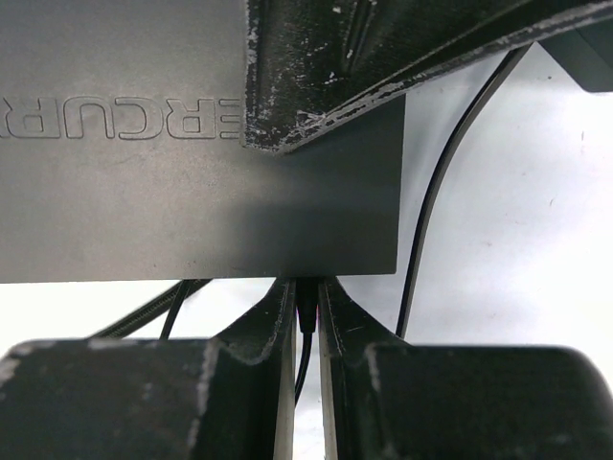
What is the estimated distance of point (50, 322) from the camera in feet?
0.487

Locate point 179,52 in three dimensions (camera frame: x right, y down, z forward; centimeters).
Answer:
(-3.7, -5.1, 10.6)

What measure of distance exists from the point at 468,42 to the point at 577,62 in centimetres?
10.4

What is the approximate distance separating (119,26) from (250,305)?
0.106 metres

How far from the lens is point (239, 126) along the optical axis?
113mm

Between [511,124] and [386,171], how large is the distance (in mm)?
70

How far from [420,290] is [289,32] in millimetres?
124

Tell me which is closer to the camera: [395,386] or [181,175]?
[395,386]

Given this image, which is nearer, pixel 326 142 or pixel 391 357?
pixel 391 357

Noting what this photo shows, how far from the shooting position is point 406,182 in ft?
0.499

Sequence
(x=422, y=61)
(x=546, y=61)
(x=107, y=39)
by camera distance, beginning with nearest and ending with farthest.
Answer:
(x=422, y=61) < (x=107, y=39) < (x=546, y=61)

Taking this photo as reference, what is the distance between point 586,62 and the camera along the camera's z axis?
0.132 metres

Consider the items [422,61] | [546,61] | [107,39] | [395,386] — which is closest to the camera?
[395,386]

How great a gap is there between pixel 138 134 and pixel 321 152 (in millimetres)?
55

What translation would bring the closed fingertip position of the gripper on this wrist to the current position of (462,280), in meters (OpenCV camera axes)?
(0.068, 0.004, 0.016)

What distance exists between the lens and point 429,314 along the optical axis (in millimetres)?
167

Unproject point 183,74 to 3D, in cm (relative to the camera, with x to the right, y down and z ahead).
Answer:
(-3.7, -4.5, 10.7)

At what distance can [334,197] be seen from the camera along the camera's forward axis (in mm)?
121

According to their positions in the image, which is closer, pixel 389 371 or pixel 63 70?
pixel 389 371

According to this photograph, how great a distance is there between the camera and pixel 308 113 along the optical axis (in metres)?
0.090

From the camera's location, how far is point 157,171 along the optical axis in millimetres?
113

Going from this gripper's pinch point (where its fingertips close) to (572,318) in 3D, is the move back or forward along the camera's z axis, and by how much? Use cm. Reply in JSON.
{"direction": "forward", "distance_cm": 2.7}

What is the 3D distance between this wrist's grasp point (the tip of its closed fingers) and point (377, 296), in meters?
0.035

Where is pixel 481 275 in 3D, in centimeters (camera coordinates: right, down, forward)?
(7.6, 1.9, 16.6)

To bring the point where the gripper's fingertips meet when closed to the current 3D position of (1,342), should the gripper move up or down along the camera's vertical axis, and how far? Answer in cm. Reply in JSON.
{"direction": "down", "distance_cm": 2.7}

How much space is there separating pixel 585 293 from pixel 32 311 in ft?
0.790

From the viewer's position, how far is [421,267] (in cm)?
16.2
